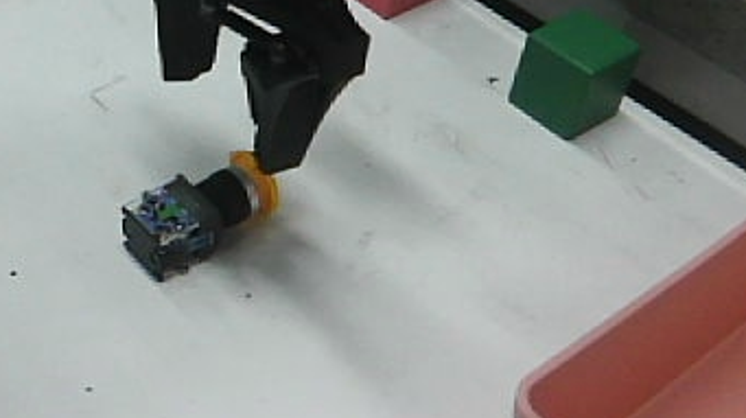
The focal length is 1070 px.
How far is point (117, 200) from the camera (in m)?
0.57
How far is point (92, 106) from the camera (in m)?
0.62
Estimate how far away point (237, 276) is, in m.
0.54
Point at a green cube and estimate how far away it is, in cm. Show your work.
Location: (576, 66)
Edge pixels: (548, 129), (596, 18)
Size in pixels = √((596 - 548)² + (129 - 18)²) = 121 px
Real size ≈ 6.8 cm
Distance from the camera = focal length × real size / size in pixels = 1070 × 6.8 / 121 = 60.1 cm
